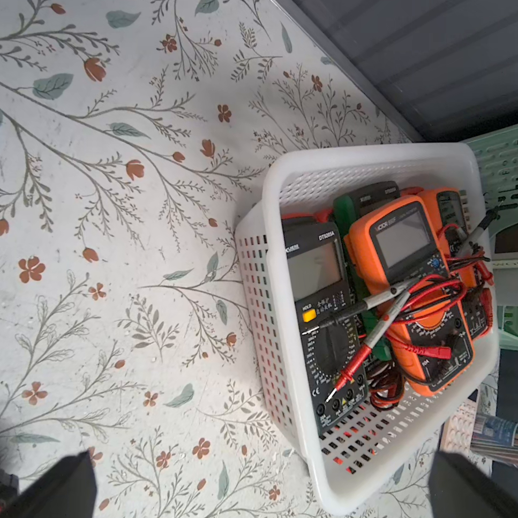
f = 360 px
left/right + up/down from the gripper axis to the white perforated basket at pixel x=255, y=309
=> 2 mm to the left, then 92 mm down.
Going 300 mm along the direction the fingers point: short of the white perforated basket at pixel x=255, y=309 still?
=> No.
